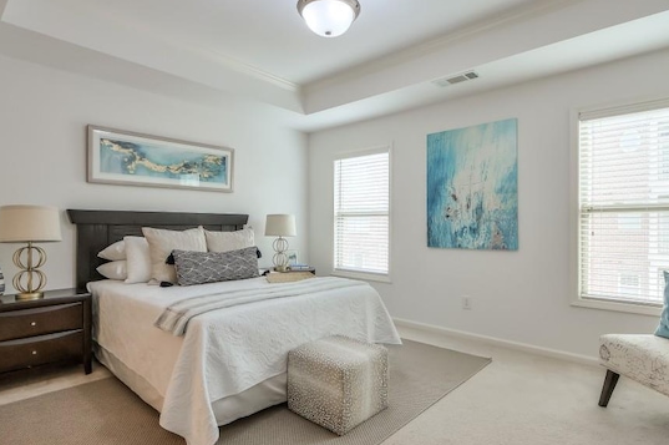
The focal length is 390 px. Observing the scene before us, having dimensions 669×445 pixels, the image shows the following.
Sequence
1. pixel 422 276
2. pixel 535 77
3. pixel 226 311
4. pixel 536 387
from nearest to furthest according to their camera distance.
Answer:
pixel 226 311 → pixel 536 387 → pixel 535 77 → pixel 422 276

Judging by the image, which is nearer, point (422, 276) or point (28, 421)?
point (28, 421)

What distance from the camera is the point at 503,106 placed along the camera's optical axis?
3.61 metres

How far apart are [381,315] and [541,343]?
4.86 ft

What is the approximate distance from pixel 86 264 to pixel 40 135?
1118mm

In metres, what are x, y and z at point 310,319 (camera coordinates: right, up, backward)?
(-0.15, -0.64, -2.57)

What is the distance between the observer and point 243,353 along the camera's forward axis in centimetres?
218

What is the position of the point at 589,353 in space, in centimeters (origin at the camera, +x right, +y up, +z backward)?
(209, -107, -309)

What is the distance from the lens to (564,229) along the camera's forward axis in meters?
3.24

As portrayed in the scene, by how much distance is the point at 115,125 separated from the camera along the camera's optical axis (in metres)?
3.68

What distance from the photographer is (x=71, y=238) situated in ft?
11.3

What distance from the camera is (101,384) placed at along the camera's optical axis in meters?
2.80

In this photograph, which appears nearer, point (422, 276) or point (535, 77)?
point (535, 77)

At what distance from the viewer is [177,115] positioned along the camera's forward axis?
4084 millimetres

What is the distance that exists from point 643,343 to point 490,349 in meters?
1.46

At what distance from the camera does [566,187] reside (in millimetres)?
3231

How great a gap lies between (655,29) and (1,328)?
4.72 meters

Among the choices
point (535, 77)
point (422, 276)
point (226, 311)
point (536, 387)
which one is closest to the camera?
point (226, 311)

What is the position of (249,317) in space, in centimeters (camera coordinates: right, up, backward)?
(-49, -55, -226)

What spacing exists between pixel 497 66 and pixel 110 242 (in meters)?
3.65

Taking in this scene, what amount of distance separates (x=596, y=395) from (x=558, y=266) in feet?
3.59

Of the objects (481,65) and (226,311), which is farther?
(481,65)

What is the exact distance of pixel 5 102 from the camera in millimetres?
3126
